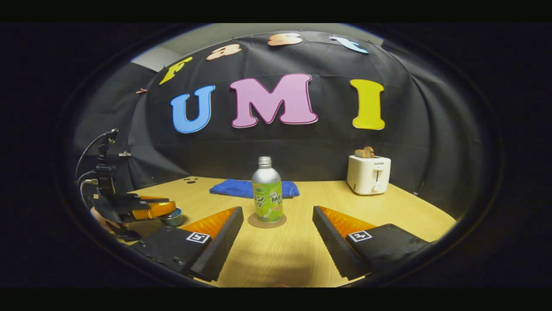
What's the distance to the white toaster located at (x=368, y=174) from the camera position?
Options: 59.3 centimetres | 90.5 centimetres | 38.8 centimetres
38.8 centimetres

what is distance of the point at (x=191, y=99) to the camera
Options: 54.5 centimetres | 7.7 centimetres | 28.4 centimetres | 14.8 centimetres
54.5 centimetres

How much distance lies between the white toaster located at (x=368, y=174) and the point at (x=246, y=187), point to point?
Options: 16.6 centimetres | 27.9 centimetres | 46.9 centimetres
46.9 centimetres

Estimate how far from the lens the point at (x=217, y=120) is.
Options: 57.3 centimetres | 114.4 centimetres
57.3 centimetres

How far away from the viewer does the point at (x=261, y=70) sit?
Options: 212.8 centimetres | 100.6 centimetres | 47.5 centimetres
47.5 centimetres

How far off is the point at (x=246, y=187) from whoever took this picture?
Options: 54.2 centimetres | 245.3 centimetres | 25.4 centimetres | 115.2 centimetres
54.2 centimetres

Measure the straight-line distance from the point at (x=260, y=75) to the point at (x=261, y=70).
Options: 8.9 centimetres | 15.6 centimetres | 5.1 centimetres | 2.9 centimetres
2.9 centimetres

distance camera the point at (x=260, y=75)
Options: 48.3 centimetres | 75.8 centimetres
48.3 centimetres

